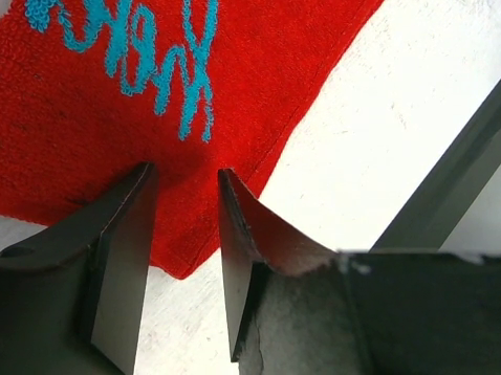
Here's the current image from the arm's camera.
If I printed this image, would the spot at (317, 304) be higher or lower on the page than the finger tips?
The spot at (317, 304) is lower in the image.
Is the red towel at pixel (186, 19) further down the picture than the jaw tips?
No.
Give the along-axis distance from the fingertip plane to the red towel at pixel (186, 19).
Ignoring sideways offset, the red towel at pixel (186, 19) is ahead of the fingertips along the gripper's axis by 29 millimetres.
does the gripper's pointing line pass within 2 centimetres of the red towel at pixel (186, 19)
No
